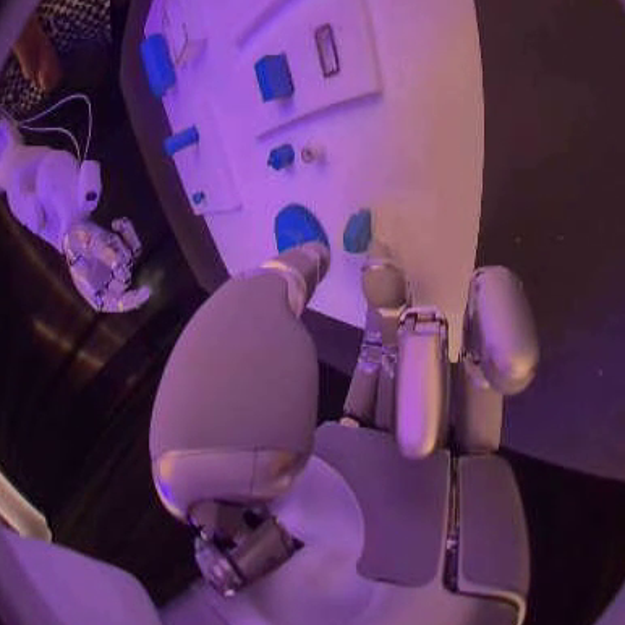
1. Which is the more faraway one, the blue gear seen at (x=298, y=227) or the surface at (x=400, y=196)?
the blue gear seen at (x=298, y=227)
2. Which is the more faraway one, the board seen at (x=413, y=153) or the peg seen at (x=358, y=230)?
the peg
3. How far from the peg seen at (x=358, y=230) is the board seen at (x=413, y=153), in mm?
about 51 millimeters
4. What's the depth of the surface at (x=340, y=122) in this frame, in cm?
about 11.8 centimeters
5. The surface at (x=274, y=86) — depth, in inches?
about 4.2 inches
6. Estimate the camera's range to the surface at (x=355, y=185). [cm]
about 13.9 centimeters
